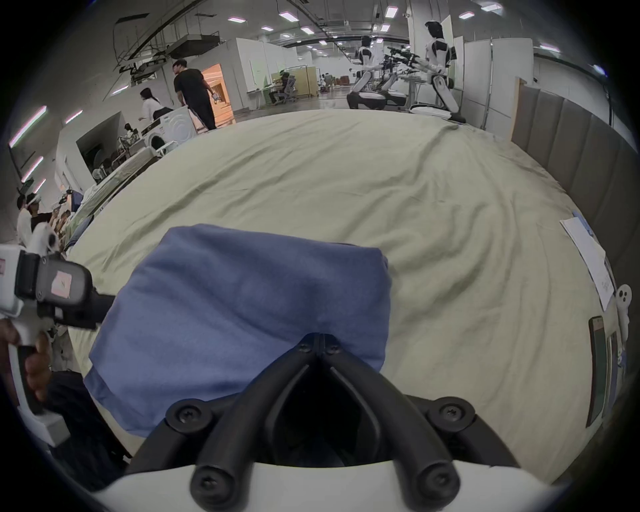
Estimate how far from the lens the green bed @ (433,225) is. In centimetres, please. No need to be exact. Spell it out.
Answer:
Eighteen centimetres
Guess how far the blue shirt @ (241,312) is from the lens. In centimetres, please. No need to be exact. Spell it out.
Answer:
Thirteen centimetres
From the camera, how far is pixel (419,328)? In centimetres, please. No need to be exact. Spell it out.
Answer:
Twelve centimetres
